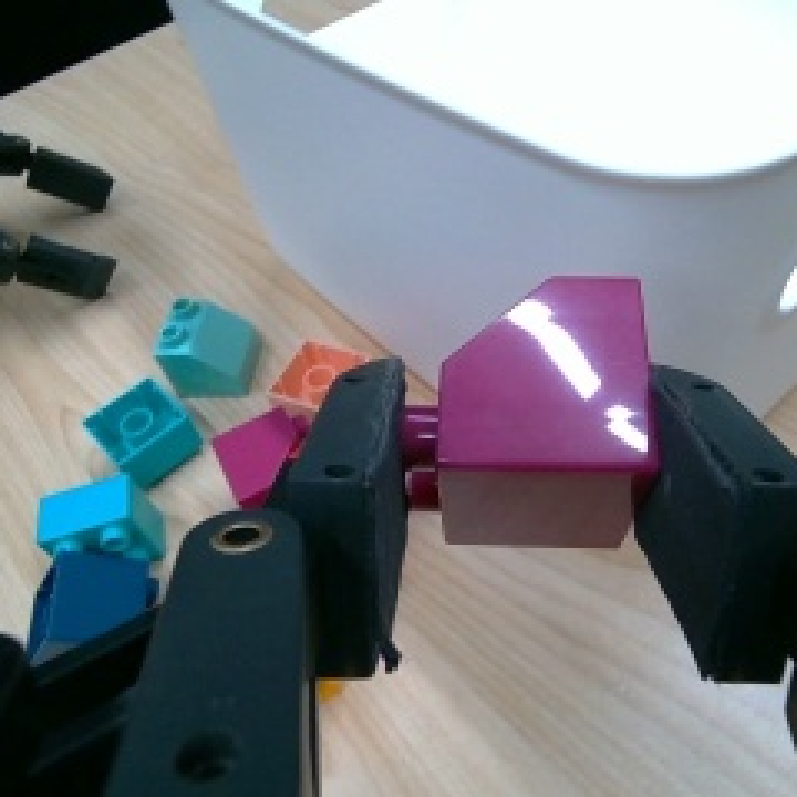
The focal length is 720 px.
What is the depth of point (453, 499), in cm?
10.0
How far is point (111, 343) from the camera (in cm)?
34.3
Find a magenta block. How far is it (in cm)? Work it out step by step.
Pixel: (542, 426)
Edge pixels: (436, 411), (652, 411)
Apparent size = 652 - 436 = 216 px
True size ≈ 2.9 cm
Distance from the camera = focal length × true size / apparent size = 720 × 2.9 / 216 = 9.7 cm
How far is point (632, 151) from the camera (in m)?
0.36
